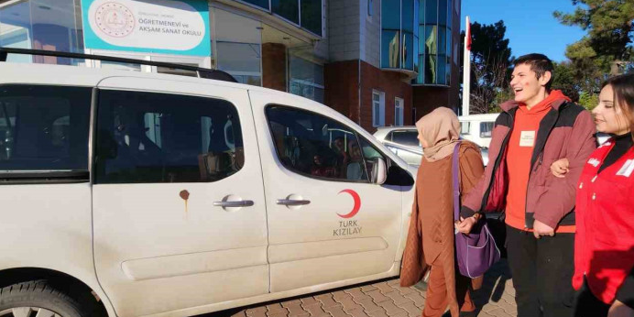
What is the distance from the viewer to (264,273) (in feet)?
8.55

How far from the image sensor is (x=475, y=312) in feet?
10.1

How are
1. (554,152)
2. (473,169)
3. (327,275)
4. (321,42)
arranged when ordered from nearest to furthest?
(554,152)
(473,169)
(327,275)
(321,42)

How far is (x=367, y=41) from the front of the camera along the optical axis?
15.0 meters

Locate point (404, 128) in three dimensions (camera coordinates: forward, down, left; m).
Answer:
(7.84, -0.64, -1.91)

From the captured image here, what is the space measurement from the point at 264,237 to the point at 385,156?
1237mm

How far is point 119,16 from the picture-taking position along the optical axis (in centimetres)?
722

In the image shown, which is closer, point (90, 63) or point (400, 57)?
point (90, 63)

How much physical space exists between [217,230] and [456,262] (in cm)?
162

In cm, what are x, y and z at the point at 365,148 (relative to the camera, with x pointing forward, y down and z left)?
(317, -8, -42)

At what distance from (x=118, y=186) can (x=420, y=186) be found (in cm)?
191

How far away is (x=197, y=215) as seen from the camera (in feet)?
7.78

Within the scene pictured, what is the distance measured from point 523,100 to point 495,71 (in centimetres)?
2922

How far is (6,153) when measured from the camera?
7.02 ft

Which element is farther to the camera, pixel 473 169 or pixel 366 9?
pixel 366 9

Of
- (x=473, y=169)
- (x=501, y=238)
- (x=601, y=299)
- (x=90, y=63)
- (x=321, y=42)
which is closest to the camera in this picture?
(x=601, y=299)

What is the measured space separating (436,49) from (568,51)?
7833 millimetres

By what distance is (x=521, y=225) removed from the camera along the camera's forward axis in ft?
7.05

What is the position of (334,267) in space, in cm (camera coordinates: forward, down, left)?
(287, 85, -15)

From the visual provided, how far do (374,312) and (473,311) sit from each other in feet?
2.77

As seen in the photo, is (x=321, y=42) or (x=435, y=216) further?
(x=321, y=42)

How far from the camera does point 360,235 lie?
292 centimetres

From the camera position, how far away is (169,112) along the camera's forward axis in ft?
8.20
